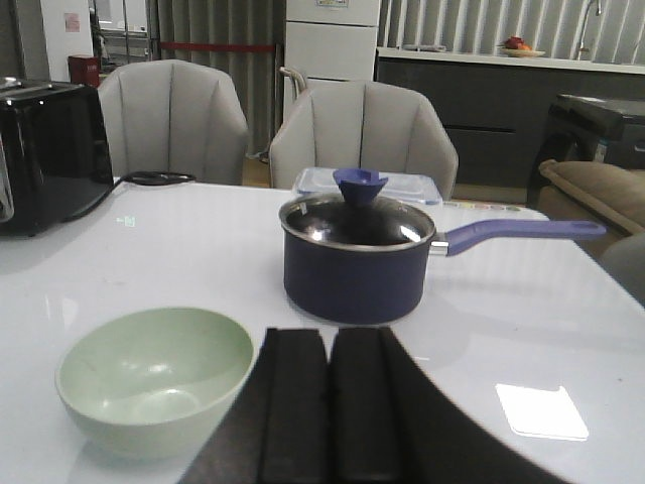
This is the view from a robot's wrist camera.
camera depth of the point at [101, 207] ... 778 millimeters
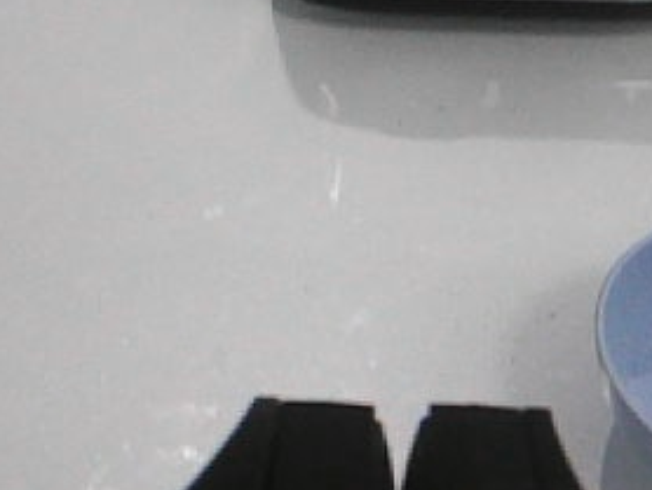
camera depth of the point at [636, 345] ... 467 millimeters
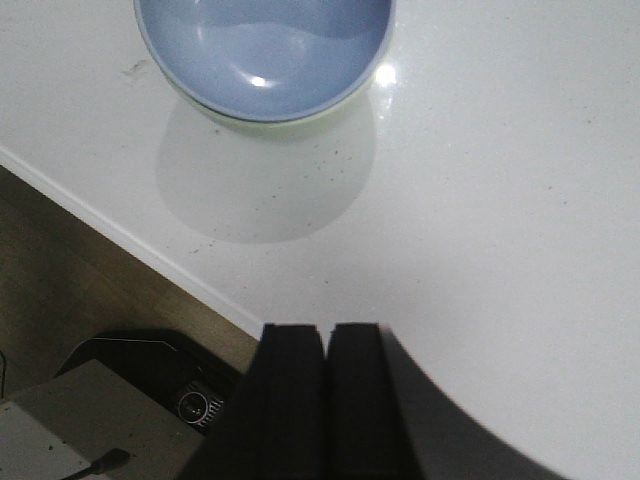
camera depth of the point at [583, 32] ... 331 millimeters
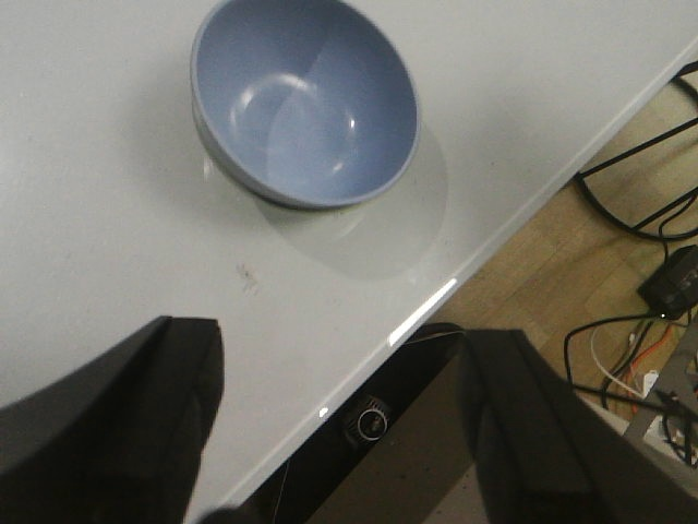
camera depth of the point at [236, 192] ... 350 millimeters
